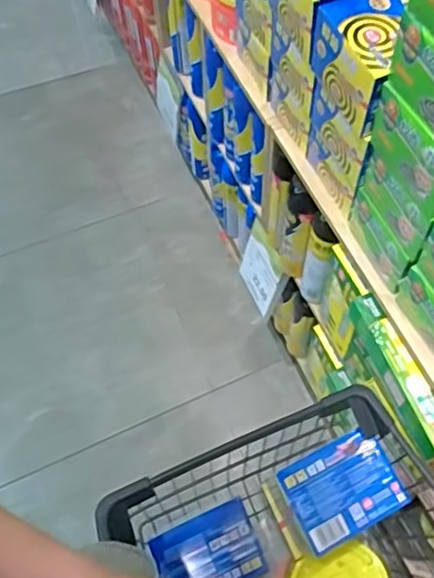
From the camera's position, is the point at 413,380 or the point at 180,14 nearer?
the point at 413,380

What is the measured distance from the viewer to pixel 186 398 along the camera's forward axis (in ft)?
5.514

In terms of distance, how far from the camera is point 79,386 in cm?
172.6

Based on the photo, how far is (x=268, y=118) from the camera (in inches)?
41.89

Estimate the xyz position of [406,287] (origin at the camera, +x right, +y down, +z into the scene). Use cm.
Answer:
(26.6, -0.3, 83.0)

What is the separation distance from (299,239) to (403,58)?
53.8 centimetres

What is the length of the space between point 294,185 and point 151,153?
1.052m

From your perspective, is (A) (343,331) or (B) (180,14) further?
(B) (180,14)

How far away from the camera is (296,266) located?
1.262 m

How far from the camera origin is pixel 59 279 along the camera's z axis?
6.078 feet

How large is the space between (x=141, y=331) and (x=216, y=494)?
2.855 ft

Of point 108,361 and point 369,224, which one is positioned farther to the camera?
point 108,361

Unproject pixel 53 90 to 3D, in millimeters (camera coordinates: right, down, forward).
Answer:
(-588, -731, 2273)

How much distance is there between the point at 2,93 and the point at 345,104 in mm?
1822

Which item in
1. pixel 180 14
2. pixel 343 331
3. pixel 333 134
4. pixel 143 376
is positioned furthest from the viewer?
pixel 143 376

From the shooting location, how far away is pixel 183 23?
4.663 feet

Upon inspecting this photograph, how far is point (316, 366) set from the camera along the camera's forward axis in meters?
1.518

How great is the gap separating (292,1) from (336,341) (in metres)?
0.607

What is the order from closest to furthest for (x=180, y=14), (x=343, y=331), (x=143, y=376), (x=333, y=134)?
(x=333, y=134)
(x=343, y=331)
(x=180, y=14)
(x=143, y=376)

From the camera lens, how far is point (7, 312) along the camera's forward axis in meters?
1.805

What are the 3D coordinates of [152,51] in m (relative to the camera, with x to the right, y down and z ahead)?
(-0.191, -0.719, 1.831)

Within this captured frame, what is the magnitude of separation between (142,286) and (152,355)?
0.222m

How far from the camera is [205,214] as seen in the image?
192.2 cm
